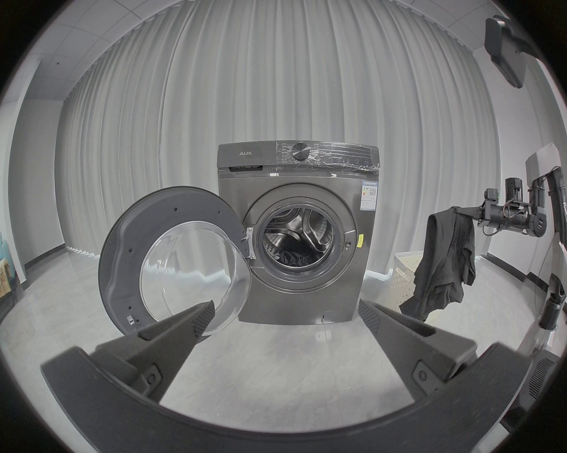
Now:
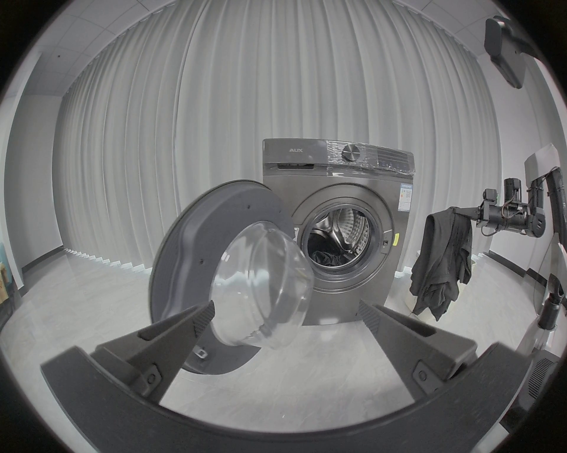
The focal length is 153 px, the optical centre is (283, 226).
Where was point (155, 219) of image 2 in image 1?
hidden
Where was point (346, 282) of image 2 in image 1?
[309, 282]
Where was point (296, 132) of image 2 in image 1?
[271, 134]
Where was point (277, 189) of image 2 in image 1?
[230, 191]
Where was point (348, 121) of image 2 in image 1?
[324, 119]
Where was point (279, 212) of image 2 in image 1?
[219, 212]
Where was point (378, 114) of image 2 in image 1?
[356, 111]
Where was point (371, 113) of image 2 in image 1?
[348, 111]
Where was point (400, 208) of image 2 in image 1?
[363, 207]
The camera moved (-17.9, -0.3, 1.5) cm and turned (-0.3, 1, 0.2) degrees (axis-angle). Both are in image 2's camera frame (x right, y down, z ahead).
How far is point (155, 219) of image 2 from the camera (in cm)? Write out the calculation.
Match in image 1: hidden, so can't triangulate
Depth by eye ≈ 97.4 cm
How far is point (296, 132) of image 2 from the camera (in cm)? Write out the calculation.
Match in image 1: (271, 134)
Lens distortion: too large to triangulate
Depth by eye ≈ 86.7 cm
